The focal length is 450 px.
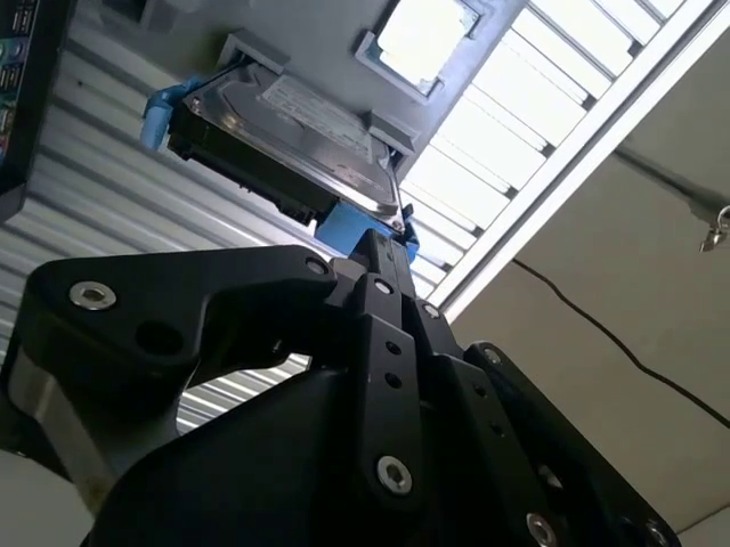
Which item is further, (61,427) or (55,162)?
(55,162)

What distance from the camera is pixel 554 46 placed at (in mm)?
289

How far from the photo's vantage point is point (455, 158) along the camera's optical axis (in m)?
0.329

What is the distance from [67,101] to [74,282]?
1.002ft

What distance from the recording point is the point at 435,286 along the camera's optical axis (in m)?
0.390

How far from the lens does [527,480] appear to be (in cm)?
7.2

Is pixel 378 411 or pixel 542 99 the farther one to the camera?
pixel 542 99

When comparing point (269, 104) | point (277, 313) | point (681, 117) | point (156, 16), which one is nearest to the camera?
point (277, 313)

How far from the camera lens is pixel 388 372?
84 mm

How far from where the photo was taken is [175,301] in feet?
0.253

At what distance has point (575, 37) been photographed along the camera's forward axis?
286mm

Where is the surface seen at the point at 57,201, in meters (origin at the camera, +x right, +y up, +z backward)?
(-0.235, 0.055, -0.342)

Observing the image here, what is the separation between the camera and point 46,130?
31.4 cm

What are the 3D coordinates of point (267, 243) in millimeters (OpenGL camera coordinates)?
(-78, 24, -365)

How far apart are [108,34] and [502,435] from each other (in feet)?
1.080

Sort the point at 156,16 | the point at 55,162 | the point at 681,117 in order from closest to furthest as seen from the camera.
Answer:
1. the point at 156,16
2. the point at 55,162
3. the point at 681,117

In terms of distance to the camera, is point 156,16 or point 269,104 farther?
point 156,16

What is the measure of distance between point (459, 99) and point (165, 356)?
288mm

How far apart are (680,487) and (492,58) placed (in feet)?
3.804

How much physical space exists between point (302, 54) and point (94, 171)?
0.179 metres

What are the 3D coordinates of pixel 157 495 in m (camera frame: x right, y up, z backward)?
(-0.024, -0.026, -0.052)

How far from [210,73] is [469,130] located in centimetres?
17.9

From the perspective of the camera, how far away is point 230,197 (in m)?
0.343
